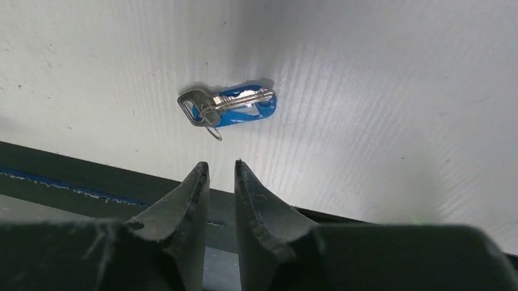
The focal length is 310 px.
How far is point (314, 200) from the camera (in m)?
0.217
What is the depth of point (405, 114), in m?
0.144
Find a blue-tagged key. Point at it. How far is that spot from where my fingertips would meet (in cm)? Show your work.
Where the fingertips would meet: at (221, 167), depth ≈ 14.9 cm
Blue-tagged key: at (242, 104), depth ≈ 16.2 cm
Forward = object depth - fingertip depth = 16.2 - 14.9 = 1.3 cm
Right of the fingertips ≈ 1.1 cm
Down from the fingertips ≈ -3.1 cm
Straight-line distance = √(forward² + right² + down²) = √(1.3² + 1.1² + (-3.1)²) = 3.5 cm
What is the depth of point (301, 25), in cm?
12.4
